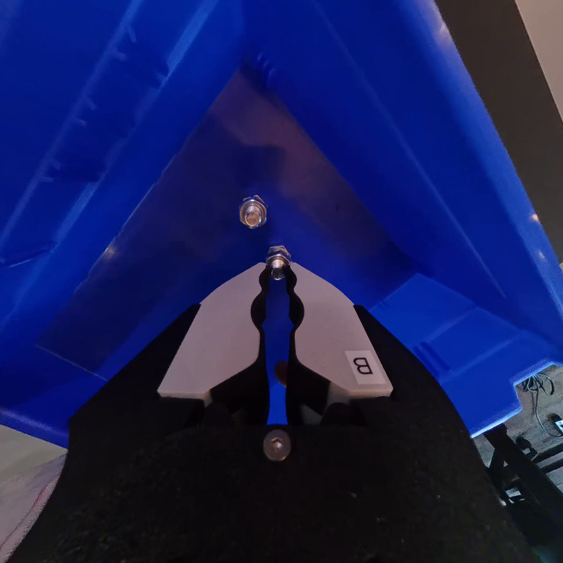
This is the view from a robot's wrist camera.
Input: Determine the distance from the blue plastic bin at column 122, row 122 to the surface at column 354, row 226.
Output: Approximately 14.3 centimeters
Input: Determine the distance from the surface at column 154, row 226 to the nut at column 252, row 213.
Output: Approximately 7.9 centimeters
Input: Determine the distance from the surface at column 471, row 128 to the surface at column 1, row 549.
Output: Approximately 41.6 centimeters
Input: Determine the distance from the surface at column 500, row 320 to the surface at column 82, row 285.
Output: Approximately 27.5 centimeters
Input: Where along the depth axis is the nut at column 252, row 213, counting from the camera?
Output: Approximately 12.9 centimeters
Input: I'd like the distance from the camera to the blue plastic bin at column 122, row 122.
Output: Approximately 9.1 centimeters
